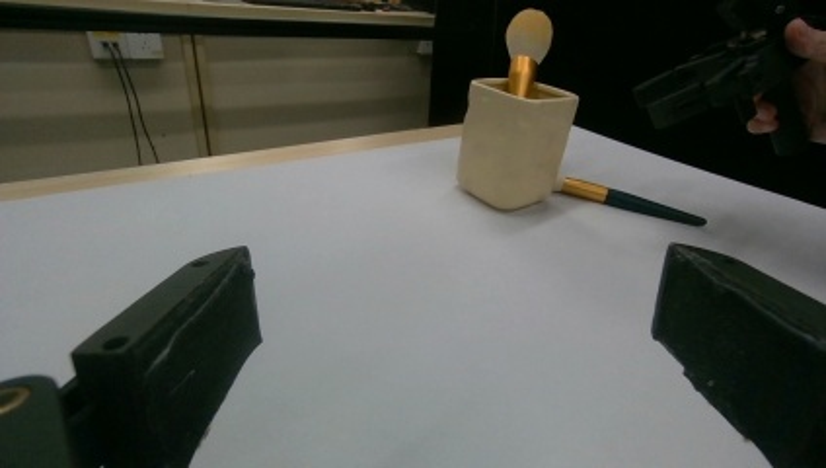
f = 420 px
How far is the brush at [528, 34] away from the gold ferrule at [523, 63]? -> They're about 1.0 in apart.
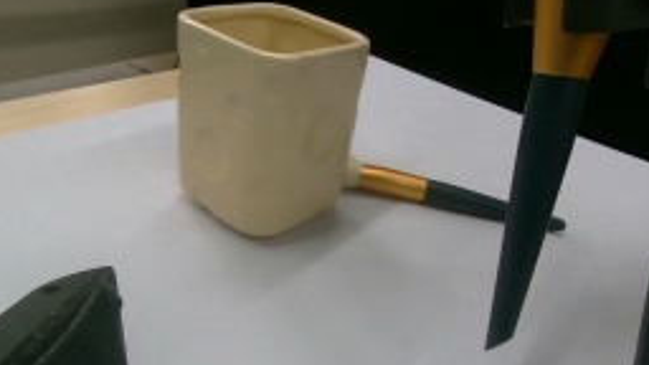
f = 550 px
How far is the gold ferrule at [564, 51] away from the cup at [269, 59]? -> They're about 5.4 in apart.
